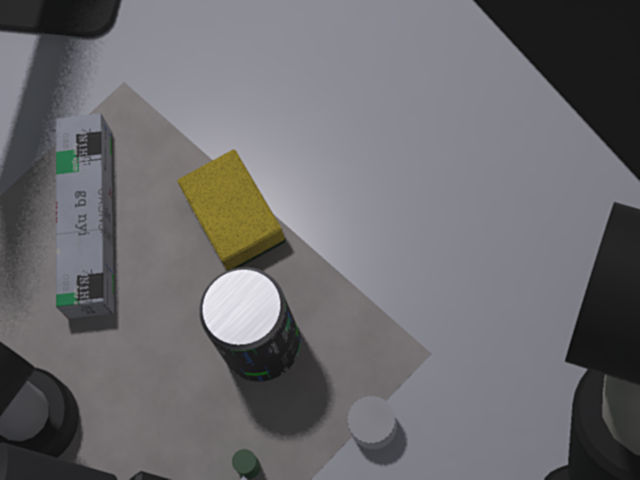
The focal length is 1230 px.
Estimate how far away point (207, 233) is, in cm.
114.8
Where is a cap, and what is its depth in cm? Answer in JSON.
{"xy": [372, 422], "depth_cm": 107.1}
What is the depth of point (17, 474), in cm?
67.5
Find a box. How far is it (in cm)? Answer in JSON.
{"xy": [84, 217], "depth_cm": 116.4}
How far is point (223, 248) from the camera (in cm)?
114.0
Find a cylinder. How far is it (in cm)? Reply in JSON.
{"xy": [246, 463], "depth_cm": 107.1}
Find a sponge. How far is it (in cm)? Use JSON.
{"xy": [232, 210], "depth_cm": 115.3}
